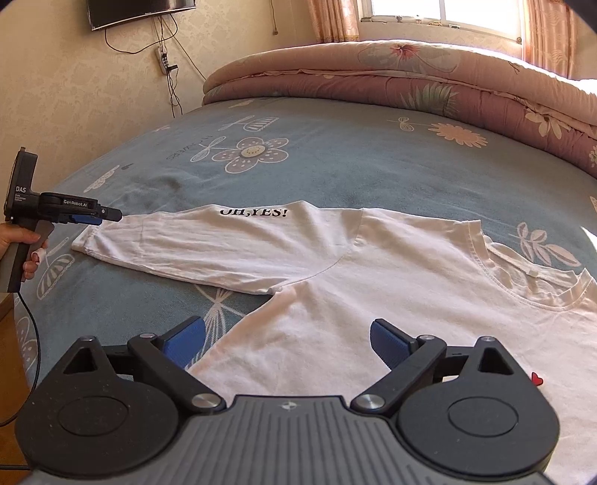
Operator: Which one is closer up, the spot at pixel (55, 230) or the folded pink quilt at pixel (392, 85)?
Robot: spot at pixel (55, 230)
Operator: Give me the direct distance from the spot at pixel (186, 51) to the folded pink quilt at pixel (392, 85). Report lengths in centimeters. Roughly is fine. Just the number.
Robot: 150
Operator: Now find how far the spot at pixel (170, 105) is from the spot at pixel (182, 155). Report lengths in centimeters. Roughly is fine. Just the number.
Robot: 125
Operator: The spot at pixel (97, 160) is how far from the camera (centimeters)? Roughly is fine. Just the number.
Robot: 81
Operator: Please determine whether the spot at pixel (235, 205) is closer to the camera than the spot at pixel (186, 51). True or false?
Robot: True
